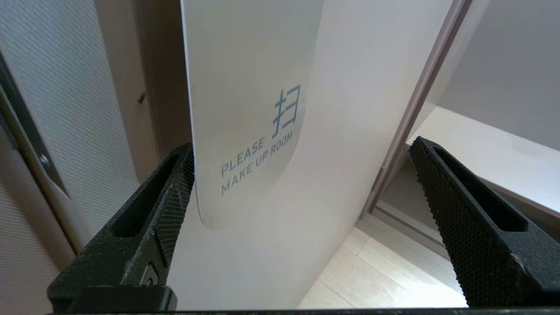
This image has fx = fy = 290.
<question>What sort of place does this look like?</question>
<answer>Probably a hotel room</answer>
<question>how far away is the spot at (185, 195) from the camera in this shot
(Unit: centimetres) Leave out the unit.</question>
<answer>11</answer>
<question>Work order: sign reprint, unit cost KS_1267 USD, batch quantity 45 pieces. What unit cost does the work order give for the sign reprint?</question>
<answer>KS_1267 USD</answer>
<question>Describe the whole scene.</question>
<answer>A pale sign with rounded corners reads "PLEASE MAKE UP ROOM" below a Chinese character, in front of a large white panel. Two black gripper fingers come in from the left and right. There is a grey panel on the left, and a pale floor and a white shelf-like structure on the right.</answer>
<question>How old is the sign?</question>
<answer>The photo can't tell.</answer>
